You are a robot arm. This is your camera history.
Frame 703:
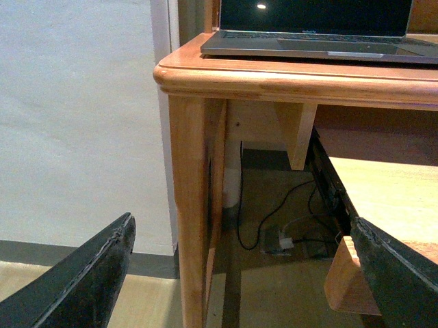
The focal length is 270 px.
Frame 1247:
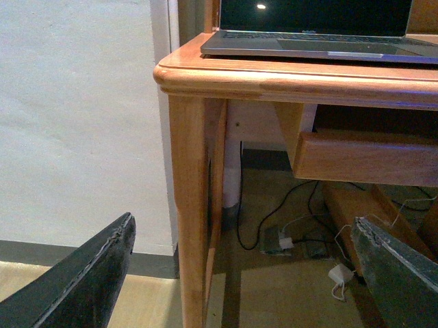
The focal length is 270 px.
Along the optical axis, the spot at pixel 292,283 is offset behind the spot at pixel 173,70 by 675 mm.
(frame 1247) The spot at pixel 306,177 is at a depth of 281 mm.
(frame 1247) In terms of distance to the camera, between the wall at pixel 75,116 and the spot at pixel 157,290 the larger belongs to the spot at pixel 157,290.
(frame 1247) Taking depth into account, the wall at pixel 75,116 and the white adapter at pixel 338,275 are 954 mm apart.
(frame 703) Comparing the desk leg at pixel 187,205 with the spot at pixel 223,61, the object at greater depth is the desk leg at pixel 187,205.
